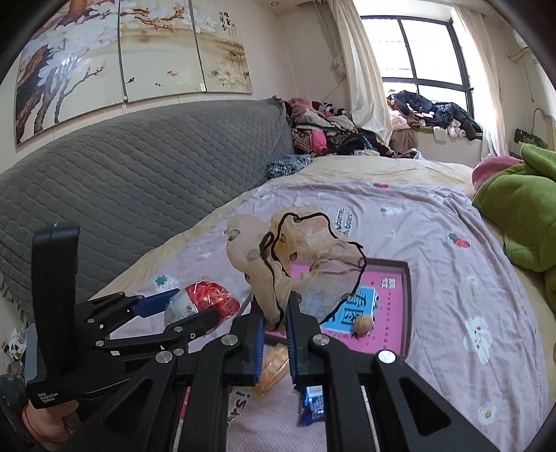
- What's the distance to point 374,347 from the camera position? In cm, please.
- I'd estimate 28.4 centimeters.
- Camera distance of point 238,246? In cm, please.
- 11.9 centimeters from the camera.
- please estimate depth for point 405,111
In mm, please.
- Approximately 1908 millimeters.
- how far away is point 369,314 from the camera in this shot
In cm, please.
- I'd say 34.3 centimeters.
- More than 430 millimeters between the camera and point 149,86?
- yes
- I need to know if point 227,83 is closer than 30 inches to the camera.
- no
